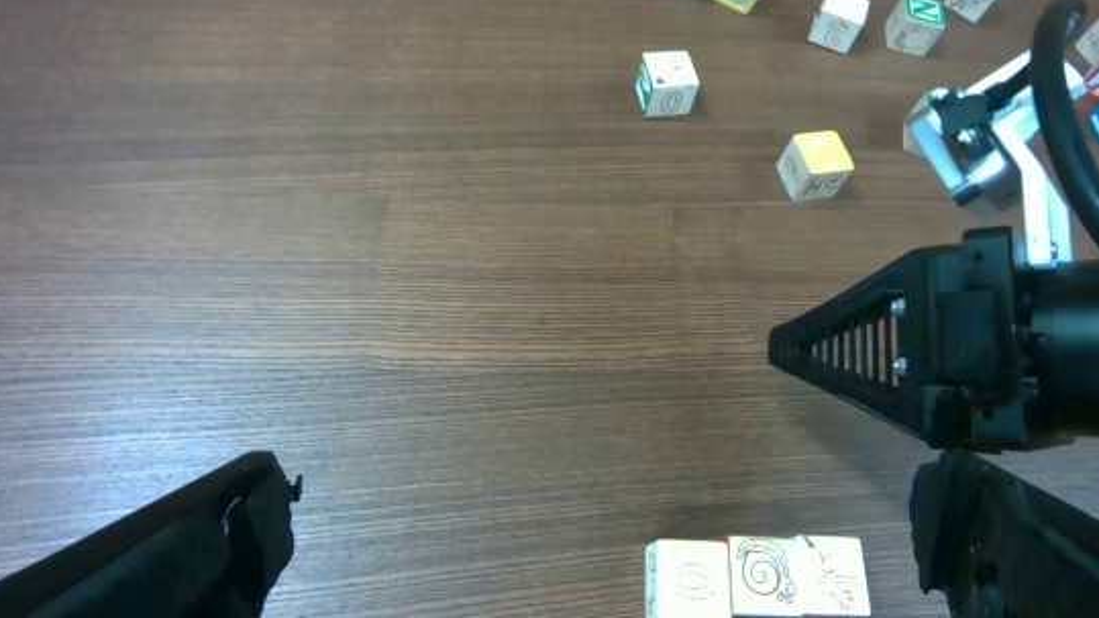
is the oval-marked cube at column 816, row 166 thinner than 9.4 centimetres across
Yes.
